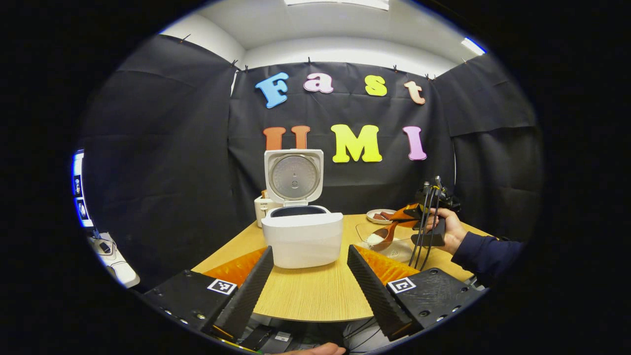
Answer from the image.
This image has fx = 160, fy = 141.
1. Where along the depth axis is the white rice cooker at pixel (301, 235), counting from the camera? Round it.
The white rice cooker at pixel (301, 235) sits about 35 centimetres away.
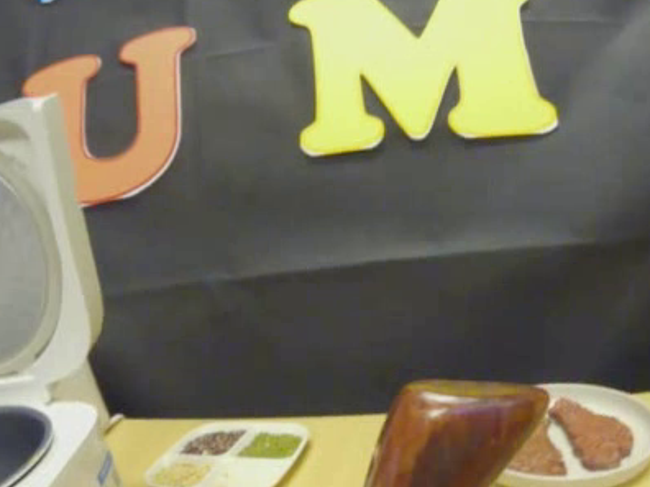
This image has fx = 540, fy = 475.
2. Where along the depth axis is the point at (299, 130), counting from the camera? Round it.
The point at (299, 130) sits about 73 centimetres away.
